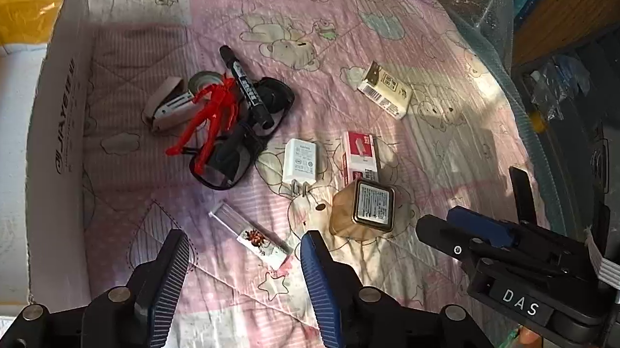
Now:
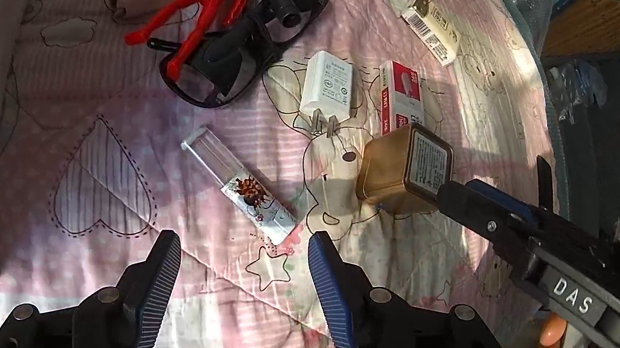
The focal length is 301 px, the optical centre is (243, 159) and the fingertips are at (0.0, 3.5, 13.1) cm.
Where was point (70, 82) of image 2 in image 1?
[130, 179]
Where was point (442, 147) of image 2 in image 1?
[385, 189]
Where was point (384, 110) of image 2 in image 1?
[345, 169]
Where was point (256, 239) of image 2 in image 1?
[262, 268]
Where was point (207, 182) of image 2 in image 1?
[227, 235]
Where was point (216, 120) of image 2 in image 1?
[228, 196]
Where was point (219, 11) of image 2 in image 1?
[221, 122]
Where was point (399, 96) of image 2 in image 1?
[354, 157]
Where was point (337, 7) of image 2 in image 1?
[303, 97]
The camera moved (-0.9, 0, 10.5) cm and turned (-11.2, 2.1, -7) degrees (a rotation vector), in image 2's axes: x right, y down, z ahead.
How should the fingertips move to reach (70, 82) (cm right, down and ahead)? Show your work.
In image 1: (130, 179)
Lens distortion: too large to triangulate
Depth by eye ≈ 15.9 cm
Right of the camera ≈ -10.6 cm
Down from the camera ≈ -4.7 cm
Offset = (right, down, depth) - fingertips = (-10.6, -4.7, 15.9) - (0.0, 3.5, 13.1) = (-10.6, -8.2, 2.8) cm
Would the fingertips close on that exact spot? no
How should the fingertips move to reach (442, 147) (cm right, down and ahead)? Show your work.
In image 1: (385, 189)
Lens distortion: too large to triangulate
Depth by eye ≈ 17.3 cm
Right of the camera ≈ 13.6 cm
Down from the camera ≈ -0.8 cm
Offset = (right, down, depth) - fingertips = (13.6, -0.8, 17.3) - (0.0, 3.5, 13.1) = (13.6, -4.3, 4.2) cm
Would the fingertips close on that exact spot? no
